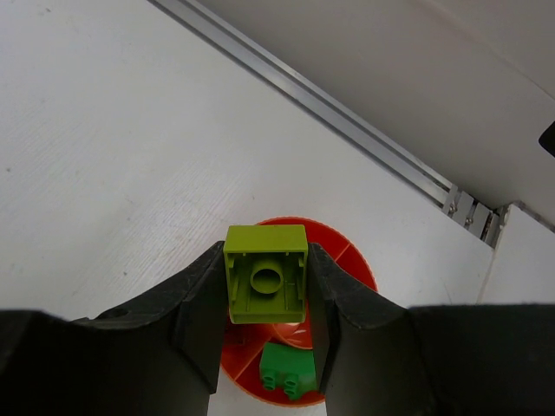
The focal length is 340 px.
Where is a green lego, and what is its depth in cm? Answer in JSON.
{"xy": [286, 368], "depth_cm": 23.8}
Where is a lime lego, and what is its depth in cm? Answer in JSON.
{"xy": [266, 276], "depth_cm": 13.7}
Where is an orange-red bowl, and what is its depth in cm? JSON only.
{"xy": [351, 255], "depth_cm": 30.3}
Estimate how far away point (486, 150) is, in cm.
44.8
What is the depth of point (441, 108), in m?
0.43
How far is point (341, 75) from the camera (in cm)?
47.1
